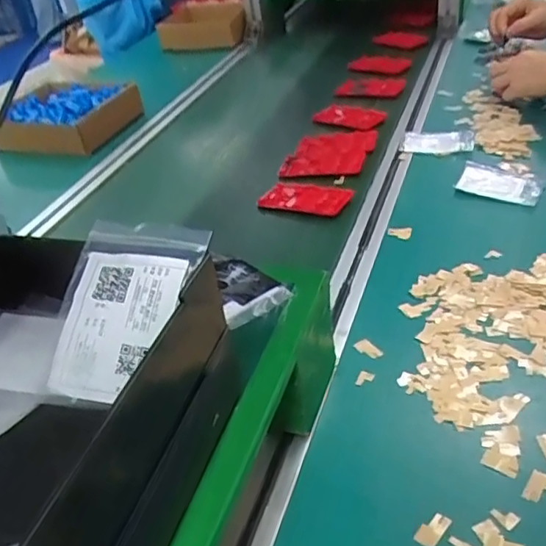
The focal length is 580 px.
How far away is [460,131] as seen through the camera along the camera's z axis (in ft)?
2.886

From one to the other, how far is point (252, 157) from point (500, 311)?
64.1 centimetres

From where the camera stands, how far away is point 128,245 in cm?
32.7

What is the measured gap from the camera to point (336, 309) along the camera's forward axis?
2.012 feet

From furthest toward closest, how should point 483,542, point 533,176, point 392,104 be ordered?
1. point 392,104
2. point 533,176
3. point 483,542

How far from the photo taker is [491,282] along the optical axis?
59.1cm

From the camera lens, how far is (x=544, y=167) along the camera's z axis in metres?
0.755

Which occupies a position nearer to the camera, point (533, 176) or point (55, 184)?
point (533, 176)

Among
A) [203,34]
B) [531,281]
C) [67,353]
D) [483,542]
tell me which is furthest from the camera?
[203,34]

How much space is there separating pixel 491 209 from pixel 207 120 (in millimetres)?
579

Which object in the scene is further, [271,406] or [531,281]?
[531,281]

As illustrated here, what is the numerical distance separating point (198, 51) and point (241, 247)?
0.539m

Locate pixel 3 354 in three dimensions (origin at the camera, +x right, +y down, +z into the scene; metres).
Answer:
(-0.150, 0.046, 0.332)

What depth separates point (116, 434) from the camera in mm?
495

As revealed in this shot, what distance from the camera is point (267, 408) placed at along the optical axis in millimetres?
389

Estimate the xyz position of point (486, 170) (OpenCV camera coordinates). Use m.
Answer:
(0.280, -0.134, 0.754)

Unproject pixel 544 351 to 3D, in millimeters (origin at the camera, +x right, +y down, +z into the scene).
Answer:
(246, 71, 508)

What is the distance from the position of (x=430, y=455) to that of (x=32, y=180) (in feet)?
2.885

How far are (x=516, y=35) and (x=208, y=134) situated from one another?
57.7cm

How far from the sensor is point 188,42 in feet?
4.653

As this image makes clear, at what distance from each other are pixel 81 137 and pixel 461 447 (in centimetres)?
78.6

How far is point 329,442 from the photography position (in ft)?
1.525
